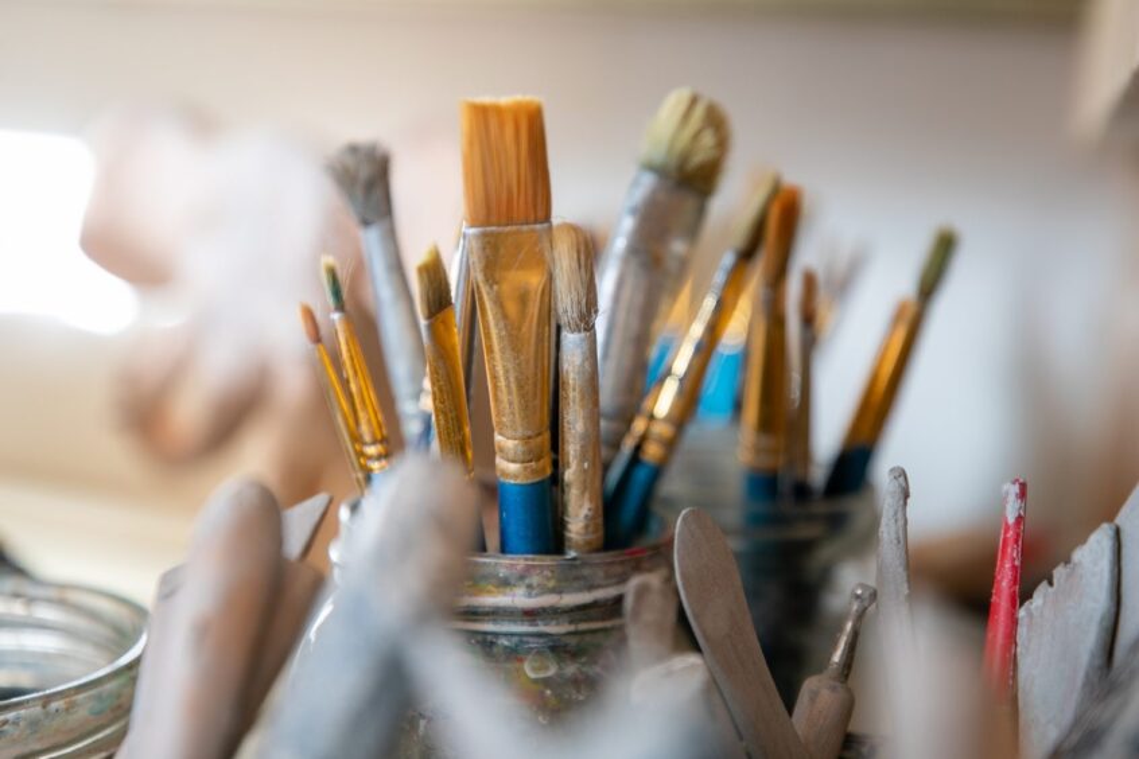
Question: If I'm looking through this camera, how far away is the paintbrush bristle located at (504, 162) in inches? Return JSON.
Answer: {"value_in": 11.5}

Question: From where this photo was taken, how far away is the paintbrush located at (513, 304) in inches? Return JSON.
Answer: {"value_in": 11.8}

Question: camera-to-spot at (602, 596) minus camera-to-spot at (374, 618) in inches? Return JSON.
Answer: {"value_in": 2.0}

